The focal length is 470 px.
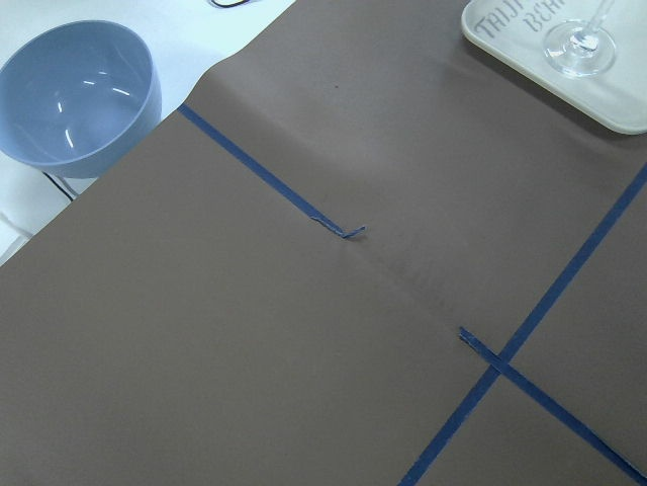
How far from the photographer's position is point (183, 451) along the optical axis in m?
0.376

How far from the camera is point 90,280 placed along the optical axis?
434 millimetres

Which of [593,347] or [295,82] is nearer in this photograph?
[593,347]

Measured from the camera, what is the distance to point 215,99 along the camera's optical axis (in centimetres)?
49.4

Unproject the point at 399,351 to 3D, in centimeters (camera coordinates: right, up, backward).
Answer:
(6.3, -8.8, -38.9)

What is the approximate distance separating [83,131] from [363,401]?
1.417ft

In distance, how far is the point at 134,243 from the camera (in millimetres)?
444

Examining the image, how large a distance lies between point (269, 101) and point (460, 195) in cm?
21.7

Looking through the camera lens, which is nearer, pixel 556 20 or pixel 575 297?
pixel 575 297

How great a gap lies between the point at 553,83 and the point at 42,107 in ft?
1.792

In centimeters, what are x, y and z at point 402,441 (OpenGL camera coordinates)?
(6.1, -15.2, -36.5)

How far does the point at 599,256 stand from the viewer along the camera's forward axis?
0.401 metres

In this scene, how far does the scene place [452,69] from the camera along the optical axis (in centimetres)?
48.2

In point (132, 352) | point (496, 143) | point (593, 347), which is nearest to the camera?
point (593, 347)

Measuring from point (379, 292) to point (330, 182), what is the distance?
11.6 cm

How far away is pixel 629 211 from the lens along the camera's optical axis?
1.355 ft

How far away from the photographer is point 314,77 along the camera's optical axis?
49.4cm

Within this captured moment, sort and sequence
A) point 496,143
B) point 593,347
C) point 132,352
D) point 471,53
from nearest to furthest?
point 593,347
point 132,352
point 496,143
point 471,53

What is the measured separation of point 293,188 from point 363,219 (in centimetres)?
7.4

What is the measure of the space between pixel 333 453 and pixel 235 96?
14.02 inches

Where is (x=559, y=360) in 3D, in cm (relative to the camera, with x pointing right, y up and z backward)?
(18.8, -9.2, -37.4)

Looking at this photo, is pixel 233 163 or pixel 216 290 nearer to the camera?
pixel 216 290

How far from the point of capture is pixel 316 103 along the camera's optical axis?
482mm
